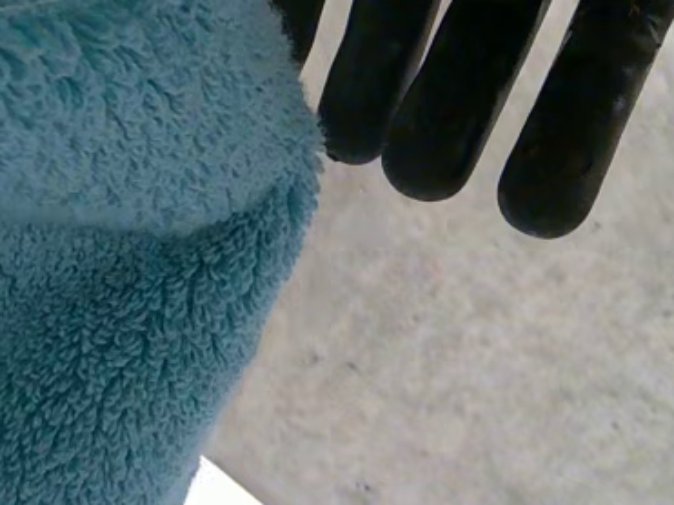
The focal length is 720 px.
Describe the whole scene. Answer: A fluffy blue-green cloth, like a towel, fills the left side of the view. Dark, round-tipped gripper fingers reach in from the top over a pale, mottled surface. A small piece of something bright white shows at the bottom edge.
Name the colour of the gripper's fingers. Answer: Black.
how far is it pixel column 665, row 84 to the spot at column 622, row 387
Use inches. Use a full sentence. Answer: A straight line from pixel column 665, row 84 to the spot at column 622, row 387 would be 10.4 inches long.
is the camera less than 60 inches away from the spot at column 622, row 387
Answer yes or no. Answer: Yes.
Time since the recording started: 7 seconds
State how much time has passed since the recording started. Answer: 7 seconds have passed since the recording started.
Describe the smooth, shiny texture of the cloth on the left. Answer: The cloth isn't smooth or shiny; it has a fluffy, looped pile.
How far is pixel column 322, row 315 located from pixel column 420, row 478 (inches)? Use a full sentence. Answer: The straight-line distance between pixel column 322, row 315 and pixel column 420, row 478 is 7.0 inches.
